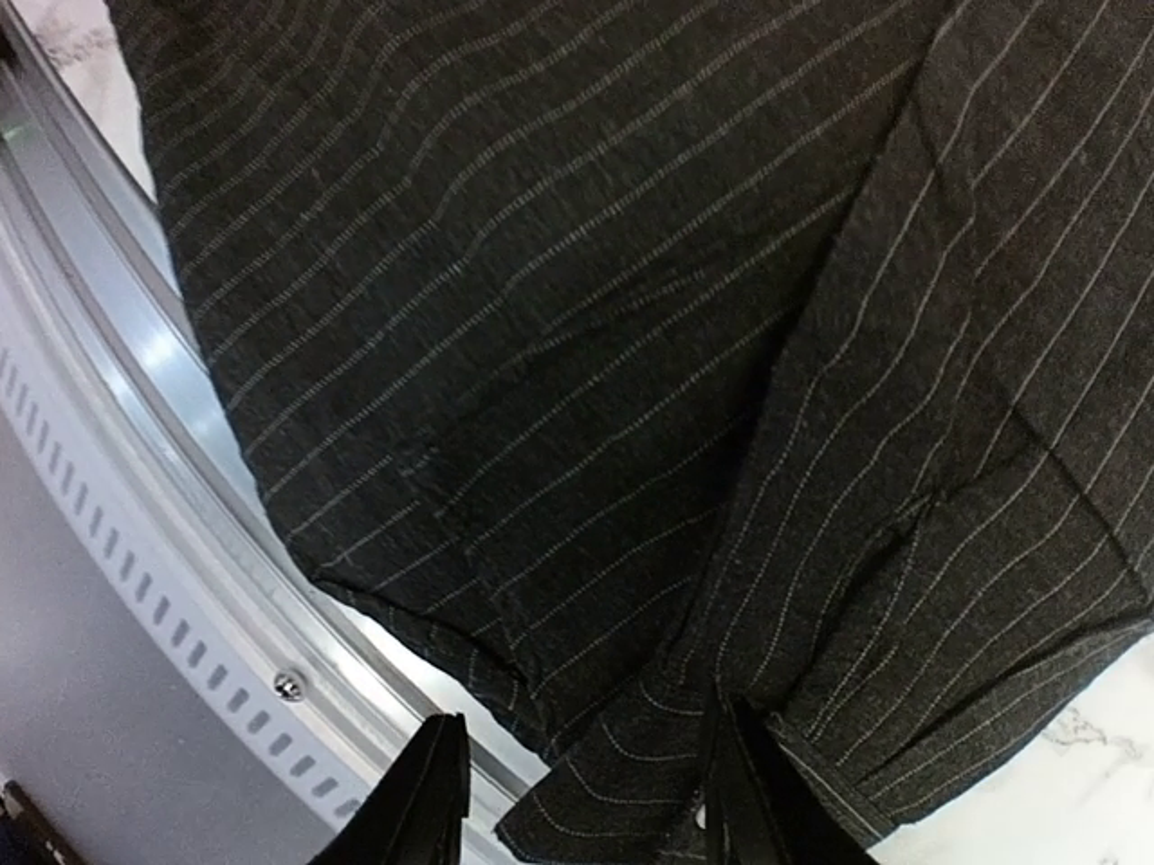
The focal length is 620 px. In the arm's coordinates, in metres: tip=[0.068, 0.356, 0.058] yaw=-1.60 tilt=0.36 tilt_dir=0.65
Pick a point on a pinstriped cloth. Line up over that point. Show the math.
Pinstriped cloth: at (671, 346)
Spot straight below the gripper: (608, 632)
Offset right in the picture ≈ 0.012 m
Offset up in the picture ≈ 0.061 m
Picture right, in the arm's axes = (cos(yaw), sin(yaw)) = (cos(-1.60), sin(-1.60)) = (-0.029, -1.000)
Picture up, in the arm's axes = (-sin(yaw), cos(yaw)) = (1.000, -0.029)
Move = offset right × picture right + offset up × picture up = 0.012 × (-0.029, -1.000) + 0.061 × (1.000, -0.029) = (0.061, -0.014) m
Target = tip + move = (0.068, 0.356) + (0.061, -0.014) = (0.129, 0.342) m
Distance to move = √(0.061² + (-0.014)²) = 0.063 m
Already lined up (within 0.02 m)? 0.063 ≥ 0.02, so no
